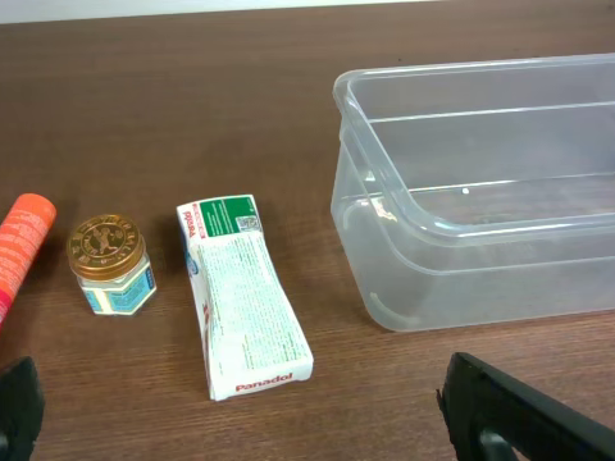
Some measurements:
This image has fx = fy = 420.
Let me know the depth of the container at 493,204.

31.2 cm

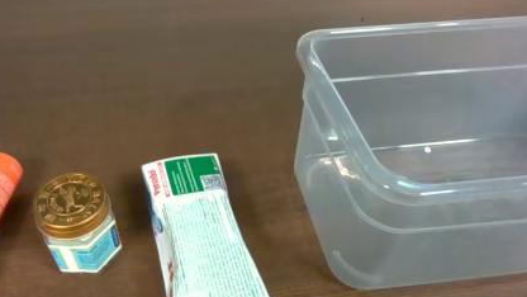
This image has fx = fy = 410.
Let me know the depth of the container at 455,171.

30.7 cm

